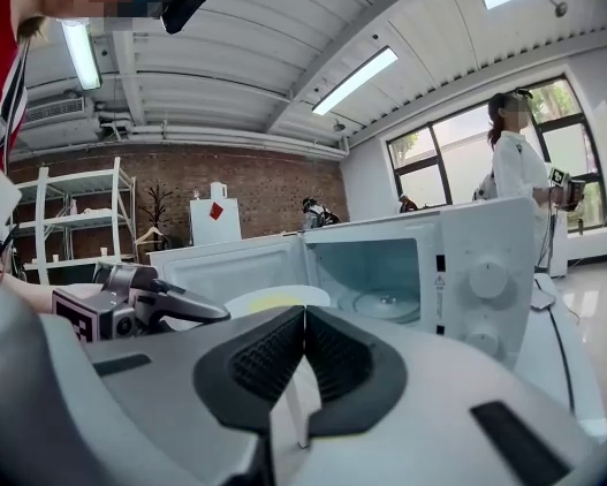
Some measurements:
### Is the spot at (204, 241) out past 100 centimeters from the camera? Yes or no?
Yes

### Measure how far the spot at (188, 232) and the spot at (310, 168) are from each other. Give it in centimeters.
~245.1 centimeters

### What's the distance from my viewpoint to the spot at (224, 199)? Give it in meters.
The depth is 1.794 meters.

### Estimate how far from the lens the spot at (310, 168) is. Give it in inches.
Its depth is about 127.8 inches.

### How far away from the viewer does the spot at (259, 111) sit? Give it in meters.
The depth is 2.102 meters.

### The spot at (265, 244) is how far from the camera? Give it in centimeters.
I'd estimate 38.3 centimeters.

